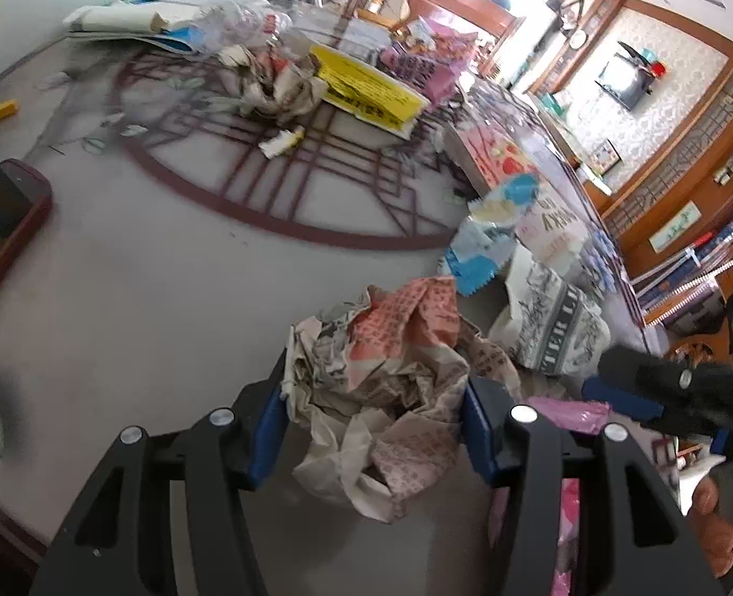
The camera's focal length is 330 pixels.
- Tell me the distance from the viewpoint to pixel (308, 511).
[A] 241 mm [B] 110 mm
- B
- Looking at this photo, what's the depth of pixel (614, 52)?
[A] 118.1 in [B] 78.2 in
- B
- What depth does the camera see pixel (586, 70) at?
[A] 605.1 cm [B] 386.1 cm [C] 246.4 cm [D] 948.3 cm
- C
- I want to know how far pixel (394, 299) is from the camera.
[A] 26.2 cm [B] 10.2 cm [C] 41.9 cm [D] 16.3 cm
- B
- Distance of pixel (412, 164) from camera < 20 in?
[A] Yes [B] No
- A
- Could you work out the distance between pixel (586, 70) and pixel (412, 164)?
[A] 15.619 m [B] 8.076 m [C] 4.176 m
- C
